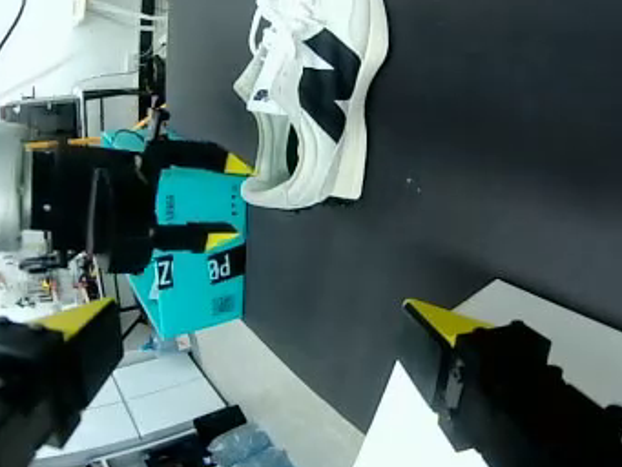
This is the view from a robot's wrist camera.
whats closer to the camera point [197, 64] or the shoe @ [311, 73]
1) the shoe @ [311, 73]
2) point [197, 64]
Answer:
1
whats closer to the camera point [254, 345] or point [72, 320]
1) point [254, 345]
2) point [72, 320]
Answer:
2
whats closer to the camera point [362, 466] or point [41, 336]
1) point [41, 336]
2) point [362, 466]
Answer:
1
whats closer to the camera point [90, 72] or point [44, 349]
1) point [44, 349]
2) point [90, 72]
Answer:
1
